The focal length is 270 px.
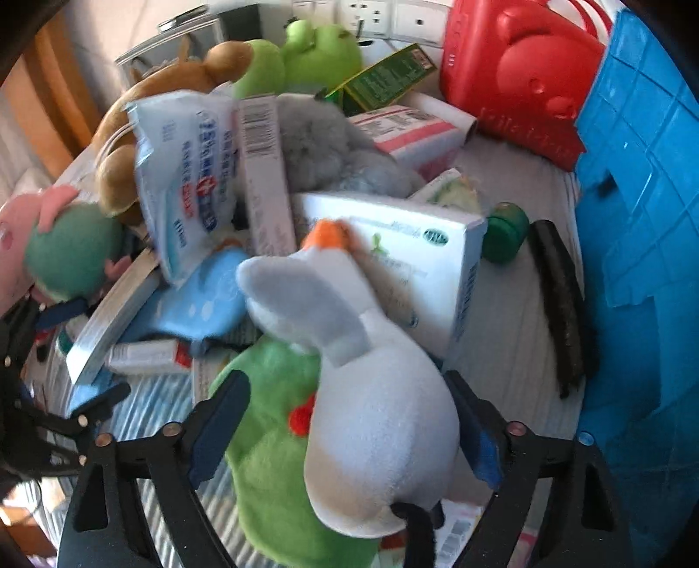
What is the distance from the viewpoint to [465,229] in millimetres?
85

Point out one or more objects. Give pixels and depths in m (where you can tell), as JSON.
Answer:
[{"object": "black brush", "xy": [563, 306], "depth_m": 0.169}, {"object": "green plush", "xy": [271, 445], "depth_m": 0.110}, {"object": "blue crate", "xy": [638, 227]}, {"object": "white sachet", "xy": [183, 184], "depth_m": 0.117}, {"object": "red bear-faced basket", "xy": [519, 74]}, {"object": "white goose plush", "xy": [371, 419], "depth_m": 0.075}]

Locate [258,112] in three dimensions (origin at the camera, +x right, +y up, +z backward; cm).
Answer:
(-4.7, 10.1, -11.6)

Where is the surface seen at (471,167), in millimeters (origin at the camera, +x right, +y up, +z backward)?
(143, 147, -254)

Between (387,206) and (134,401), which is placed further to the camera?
(134,401)

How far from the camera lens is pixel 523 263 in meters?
0.205

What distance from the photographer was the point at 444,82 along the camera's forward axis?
0.855ft

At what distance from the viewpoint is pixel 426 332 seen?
116 mm

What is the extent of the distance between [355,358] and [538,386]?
0.171 m

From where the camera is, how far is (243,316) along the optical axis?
0.136 meters

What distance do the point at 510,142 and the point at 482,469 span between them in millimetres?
393

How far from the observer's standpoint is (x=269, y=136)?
12.3 centimetres

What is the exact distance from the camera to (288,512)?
9.3cm

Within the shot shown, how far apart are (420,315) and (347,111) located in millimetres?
234

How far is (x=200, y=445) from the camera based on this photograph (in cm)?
6.6

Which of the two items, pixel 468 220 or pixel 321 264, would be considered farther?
pixel 321 264

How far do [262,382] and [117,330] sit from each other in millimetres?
141
